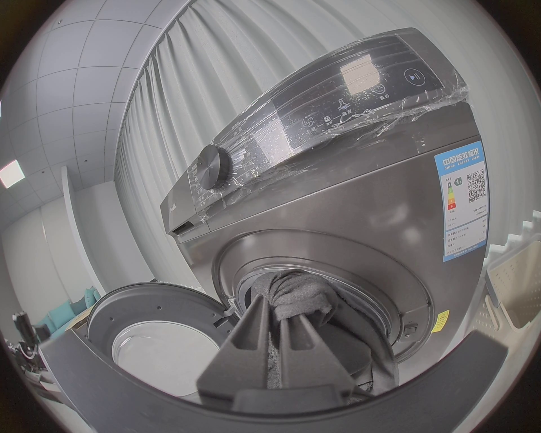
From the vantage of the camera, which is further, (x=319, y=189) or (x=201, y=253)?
(x=201, y=253)

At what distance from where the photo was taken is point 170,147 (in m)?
0.973

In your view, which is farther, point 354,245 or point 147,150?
point 147,150

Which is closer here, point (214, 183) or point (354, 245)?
point (354, 245)

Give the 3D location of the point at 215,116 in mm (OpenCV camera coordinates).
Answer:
(-333, -598, 746)

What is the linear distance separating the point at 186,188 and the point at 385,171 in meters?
0.297

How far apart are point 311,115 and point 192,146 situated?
1041 millimetres

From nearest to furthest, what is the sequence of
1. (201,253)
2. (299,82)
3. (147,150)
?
1. (299,82)
2. (201,253)
3. (147,150)

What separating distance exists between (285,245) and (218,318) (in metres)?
0.286

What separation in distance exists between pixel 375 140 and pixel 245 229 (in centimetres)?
18.4

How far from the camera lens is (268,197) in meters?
0.168

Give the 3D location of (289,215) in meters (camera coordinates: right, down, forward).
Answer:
(0.020, 0.000, 0.165)

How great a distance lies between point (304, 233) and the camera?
171 mm

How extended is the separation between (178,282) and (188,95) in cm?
239.5

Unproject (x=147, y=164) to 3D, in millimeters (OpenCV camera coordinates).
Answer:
(-1407, -583, 1308)

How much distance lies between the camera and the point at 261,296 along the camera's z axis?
7.7 centimetres

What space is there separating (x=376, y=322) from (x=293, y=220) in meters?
0.203

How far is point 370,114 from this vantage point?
88 millimetres

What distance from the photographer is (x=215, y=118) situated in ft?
2.467

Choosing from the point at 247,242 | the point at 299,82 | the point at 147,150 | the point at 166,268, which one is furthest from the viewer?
the point at 166,268

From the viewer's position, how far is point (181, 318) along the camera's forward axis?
0.863 ft

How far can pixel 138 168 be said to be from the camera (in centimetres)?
149.9

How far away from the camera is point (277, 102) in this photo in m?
0.129
